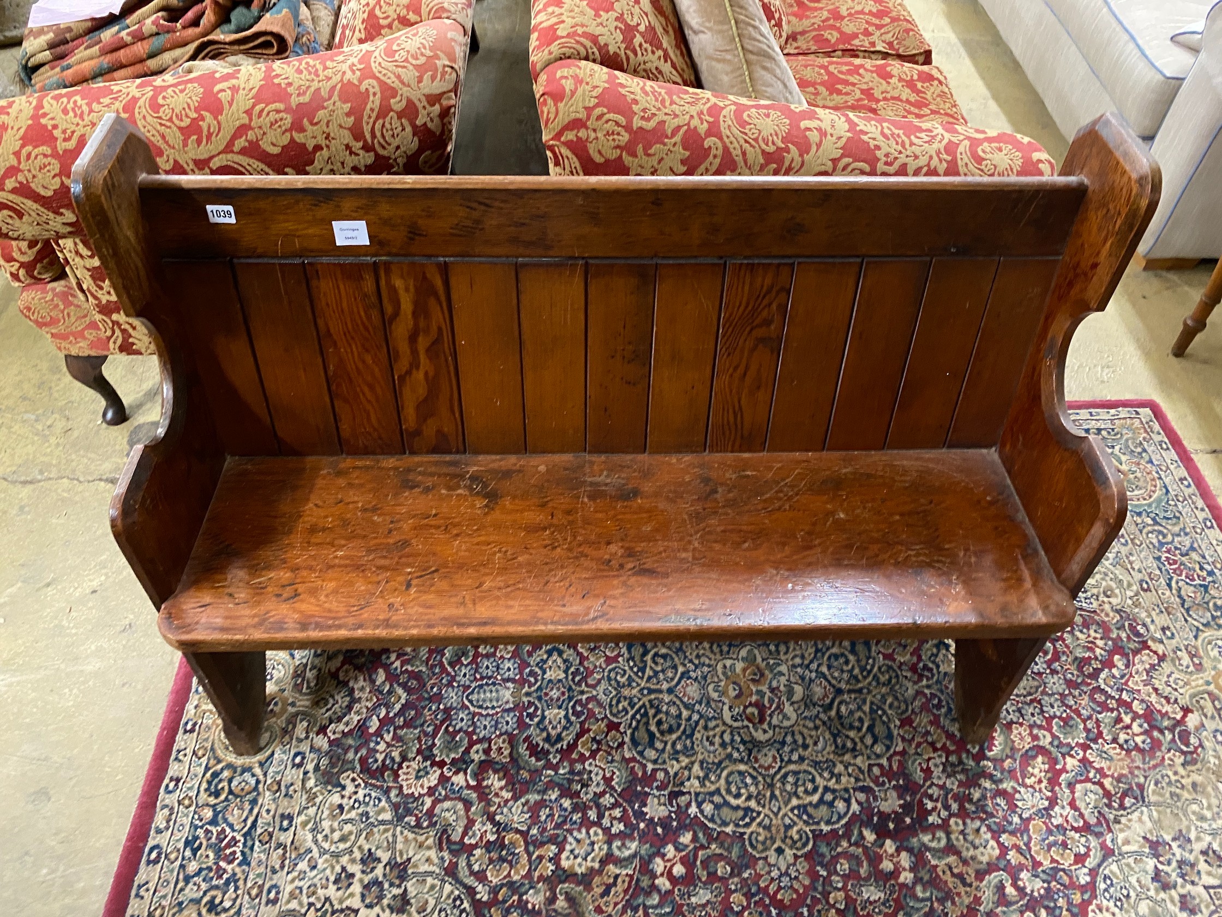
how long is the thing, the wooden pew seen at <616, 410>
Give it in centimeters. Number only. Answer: 129.1
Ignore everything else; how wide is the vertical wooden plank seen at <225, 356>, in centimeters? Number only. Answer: 8.5
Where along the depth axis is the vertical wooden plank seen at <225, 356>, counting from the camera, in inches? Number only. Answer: 69.9
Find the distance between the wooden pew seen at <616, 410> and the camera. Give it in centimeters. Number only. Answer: 186.7
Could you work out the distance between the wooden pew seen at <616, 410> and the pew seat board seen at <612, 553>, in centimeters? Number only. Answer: 22.2
